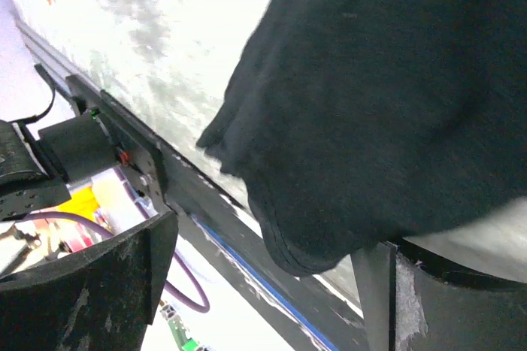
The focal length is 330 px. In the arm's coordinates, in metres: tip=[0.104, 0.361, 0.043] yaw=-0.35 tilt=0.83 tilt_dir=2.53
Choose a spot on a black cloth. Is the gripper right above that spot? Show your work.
Black cloth: pixel (399, 120)
Where the gripper would land: (307, 190)
Offset right in the picture ≈ 0.041 m
Offset up in the picture ≈ 0.057 m
Picture right, in the arm's axes = (cos(yaw), sin(yaw)) = (cos(-0.35), sin(-0.35)) = (0.939, -0.343)
Picture up, in the arm's axes = (-sin(yaw), cos(yaw)) = (0.343, 0.939)
Move = offset right * picture right + offset up * picture up = 0.041 * (0.939, -0.343) + 0.057 * (0.343, 0.939) = (0.058, 0.039) m
Goal = tip + move = (0.104, 0.361) + (0.058, 0.039) = (0.162, 0.400) m
Distance to move = sqrt(0.058^2 + 0.039^2) = 0.070 m
Lined up (within 0.02 m)? 0.070 >= 0.02, so no
